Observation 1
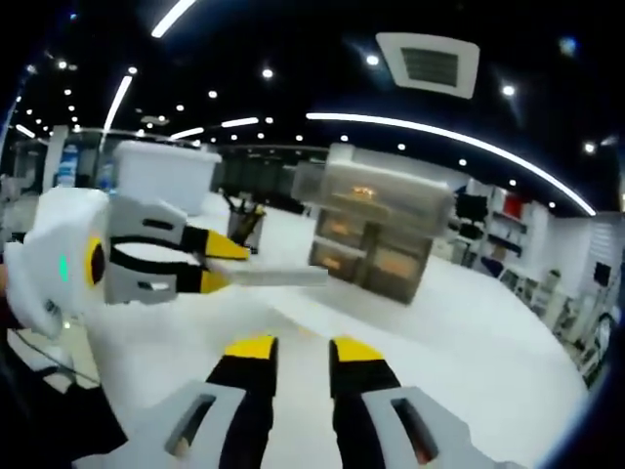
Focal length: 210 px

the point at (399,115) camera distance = 2985 mm
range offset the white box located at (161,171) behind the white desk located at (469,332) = 264 mm
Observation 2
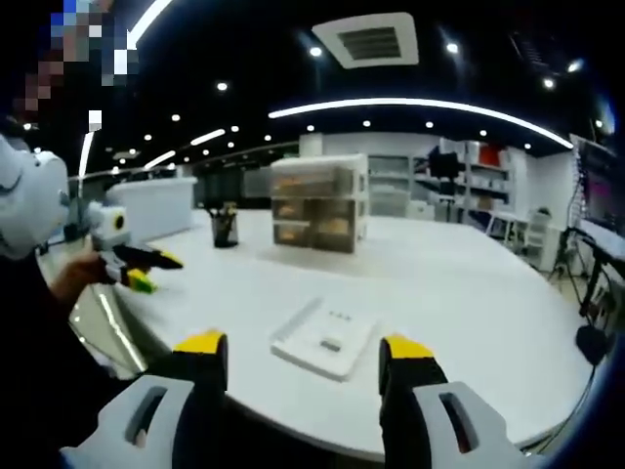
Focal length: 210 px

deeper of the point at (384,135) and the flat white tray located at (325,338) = the point at (384,135)
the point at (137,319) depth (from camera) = 222 mm
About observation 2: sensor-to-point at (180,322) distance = 230 mm
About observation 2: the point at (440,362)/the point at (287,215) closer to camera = the point at (440,362)
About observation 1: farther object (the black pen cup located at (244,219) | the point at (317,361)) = the black pen cup located at (244,219)
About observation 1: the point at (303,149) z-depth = 5158 mm
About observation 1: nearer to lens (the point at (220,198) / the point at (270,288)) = the point at (270,288)
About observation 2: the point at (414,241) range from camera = 608 mm
